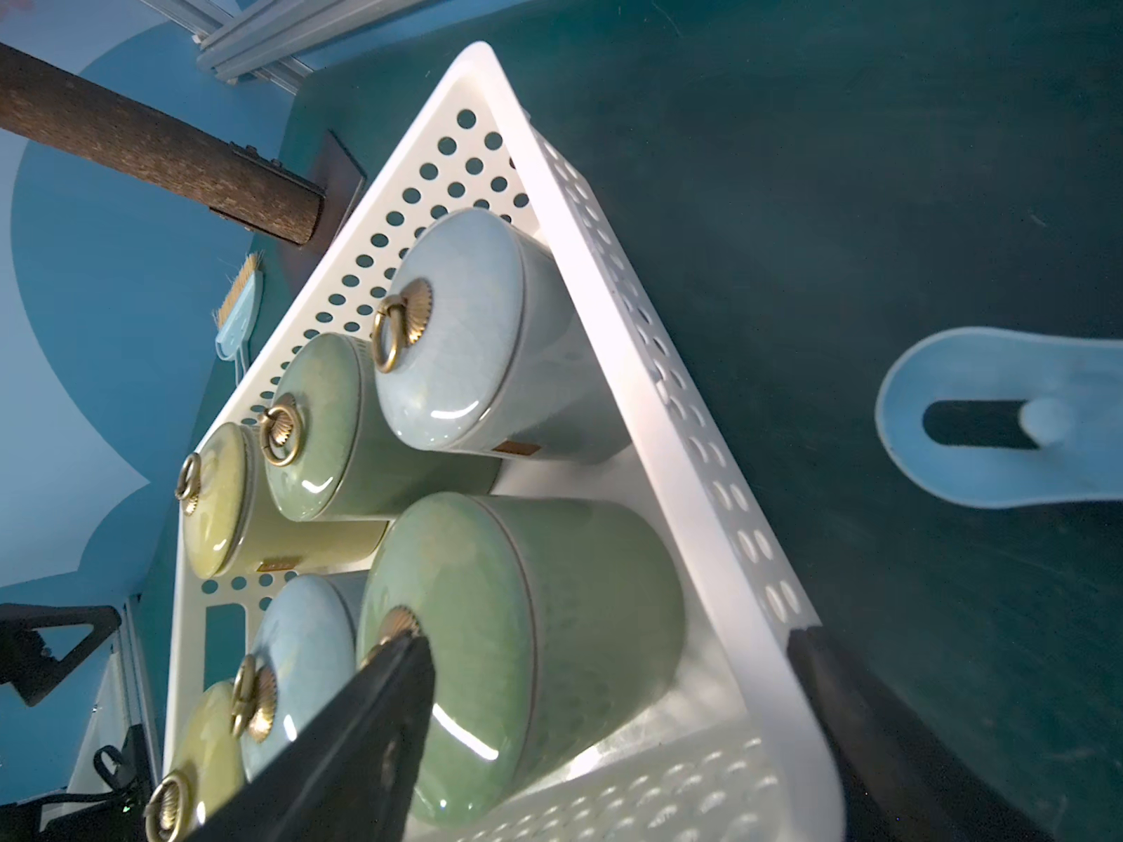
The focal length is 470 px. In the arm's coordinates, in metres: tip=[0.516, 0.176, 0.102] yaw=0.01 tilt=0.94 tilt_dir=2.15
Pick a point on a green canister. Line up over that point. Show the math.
Green canister: at (539, 591)
Going straight down, the gripper lands at: (758, 623)
Gap right in the picture ≈ -0.029 m
Gap up in the picture ≈ 0.013 m
Picture right, in the arm's axes = (cos(yaw), sin(yaw)) = (cos(0.01), sin(0.01)) = (1.000, 0.010)
Picture up, in the arm's axes = (-sin(yaw), cos(yaw)) = (-0.010, 1.000)
Move = gap right × picture right + gap up × picture up = -0.029 × (1.000, 0.010) + 0.013 × (-0.010, 1.000) = (-0.029, 0.013) m
Goal = tip + move = (0.516, 0.176) + (-0.029, 0.013) = (0.487, 0.189) m
Length of the move = √((-0.029)² + 0.013²) = 0.032 m
Lined up before moving (within 0.02 m)? 0.032 ≥ 0.02, so no
